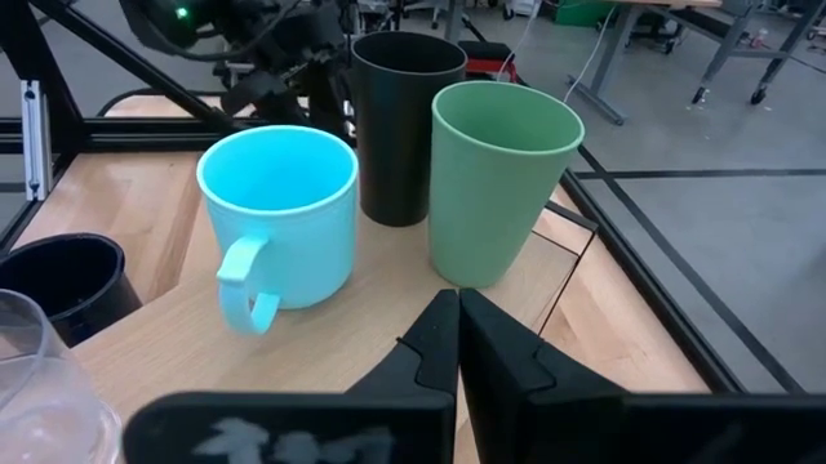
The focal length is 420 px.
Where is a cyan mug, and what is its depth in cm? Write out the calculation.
Pixel: (279, 169)
Edge pixels: (269, 127), (302, 307)
Span in the image = √((302 − 269)² + (307 − 127)²) = 183 px
Physical span ≈ 11.2 cm
Depth = focal length × physical span ÷ span in the image = 420 × 11.2 ÷ 183 = 25.7 cm
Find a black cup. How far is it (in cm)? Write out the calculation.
Pixel: (429, 63)
Edge pixels: (409, 32), (409, 224)
Span in the image = 224 − 32 = 192 px
Physical span ≈ 14.2 cm
Depth = focal length × physical span ÷ span in the image = 420 × 14.2 ÷ 192 = 31.1 cm
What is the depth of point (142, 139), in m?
0.616
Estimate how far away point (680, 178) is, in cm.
238.2
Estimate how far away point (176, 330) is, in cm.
25.1
